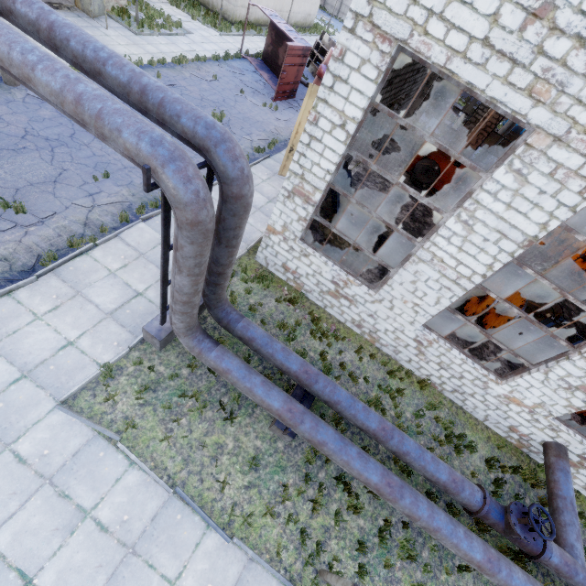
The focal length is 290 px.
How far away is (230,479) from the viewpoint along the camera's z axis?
6.46 m

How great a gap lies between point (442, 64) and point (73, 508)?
34.1 feet

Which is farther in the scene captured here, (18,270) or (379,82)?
(18,270)

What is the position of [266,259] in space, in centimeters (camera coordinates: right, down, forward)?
(-91, -117, 1023)

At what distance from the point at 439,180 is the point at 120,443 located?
20.7 meters

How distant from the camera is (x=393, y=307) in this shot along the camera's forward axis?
8828 millimetres

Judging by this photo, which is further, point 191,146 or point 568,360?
point 568,360

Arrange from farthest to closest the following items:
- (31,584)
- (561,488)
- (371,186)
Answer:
1. (371,186)
2. (561,488)
3. (31,584)

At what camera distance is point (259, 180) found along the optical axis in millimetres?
13492

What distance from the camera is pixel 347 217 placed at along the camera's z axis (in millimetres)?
12672

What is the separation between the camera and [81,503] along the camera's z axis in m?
5.45

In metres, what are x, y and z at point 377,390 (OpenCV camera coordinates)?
(2.64, 3.04, 9.14)

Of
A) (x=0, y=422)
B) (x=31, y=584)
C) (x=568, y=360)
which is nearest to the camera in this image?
(x=31, y=584)

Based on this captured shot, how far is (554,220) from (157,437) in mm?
9341

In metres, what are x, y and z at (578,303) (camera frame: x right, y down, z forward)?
(6.35, 0.23, 6.52)

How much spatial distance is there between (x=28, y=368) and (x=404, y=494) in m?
8.56

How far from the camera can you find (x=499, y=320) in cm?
1120

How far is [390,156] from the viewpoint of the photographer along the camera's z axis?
65.3 feet

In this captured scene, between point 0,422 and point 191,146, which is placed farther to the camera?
point 0,422

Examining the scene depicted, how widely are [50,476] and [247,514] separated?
3863 millimetres

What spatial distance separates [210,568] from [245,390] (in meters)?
3.23

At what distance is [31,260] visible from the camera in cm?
764

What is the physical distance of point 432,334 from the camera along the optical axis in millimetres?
8836
